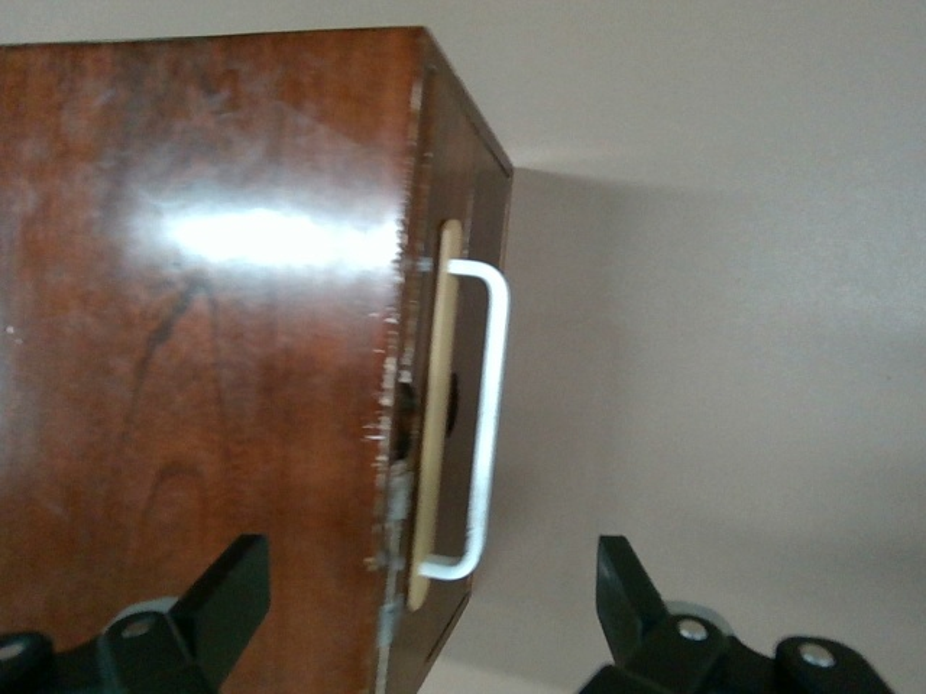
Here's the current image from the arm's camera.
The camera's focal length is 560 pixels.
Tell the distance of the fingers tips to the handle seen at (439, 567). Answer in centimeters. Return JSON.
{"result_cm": 12.5}
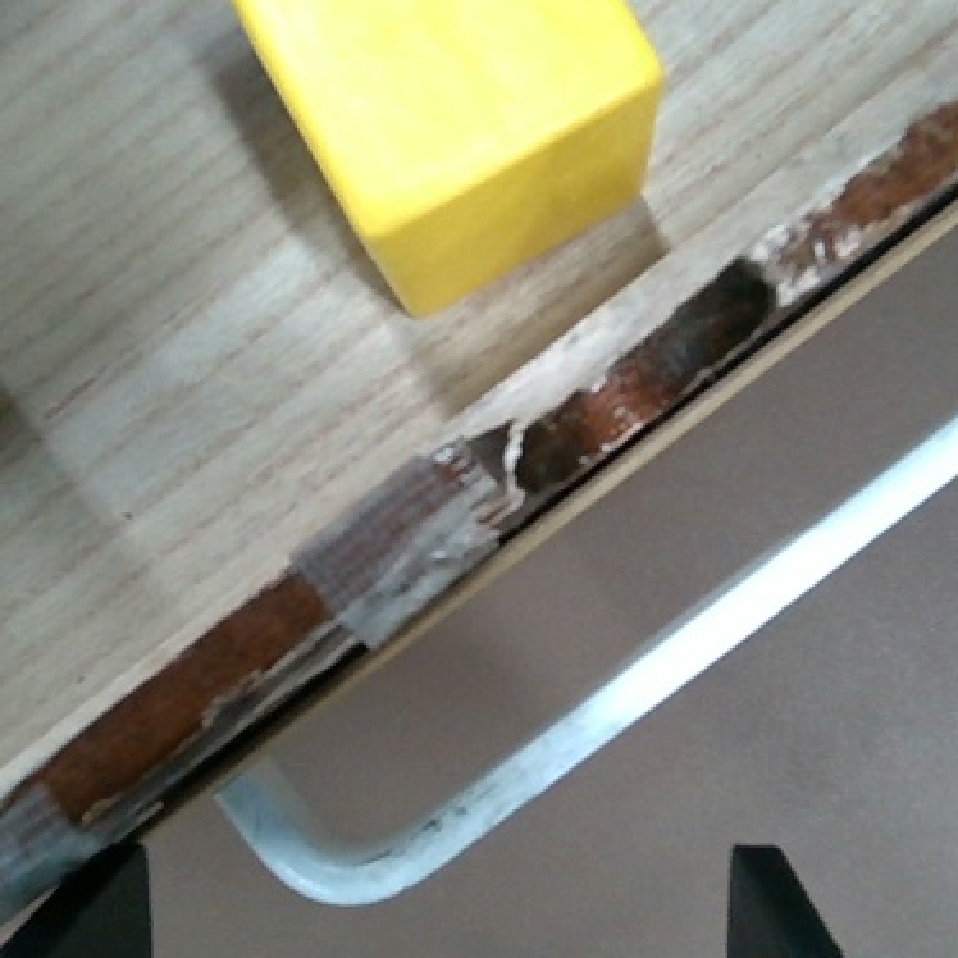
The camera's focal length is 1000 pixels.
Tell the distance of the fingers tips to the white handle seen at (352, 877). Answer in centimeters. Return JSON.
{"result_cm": 4.5}
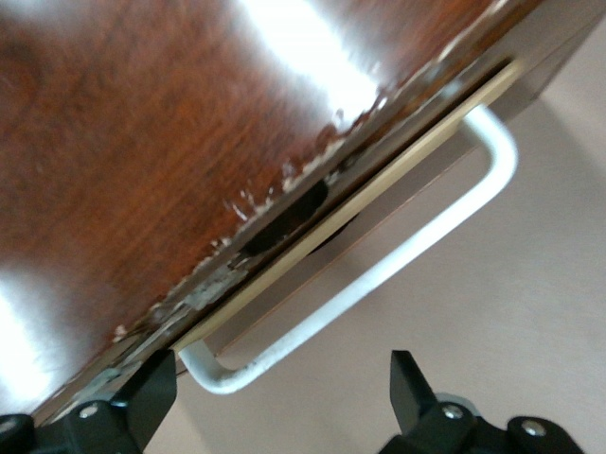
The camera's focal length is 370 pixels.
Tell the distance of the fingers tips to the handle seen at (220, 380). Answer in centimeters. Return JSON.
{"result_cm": 2.8}
